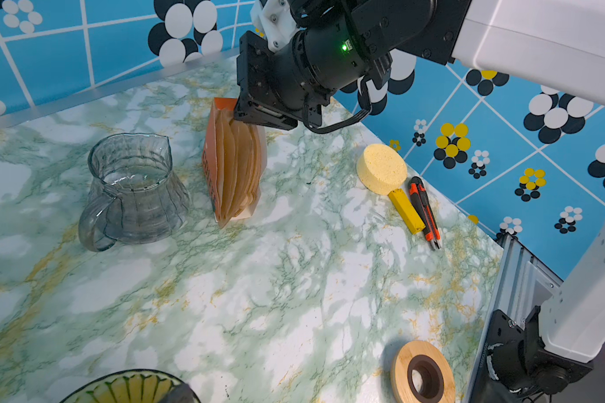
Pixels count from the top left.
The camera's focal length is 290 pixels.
- open gripper how much for the yellow sponge at pixel (381, 166), in cm?
= 10
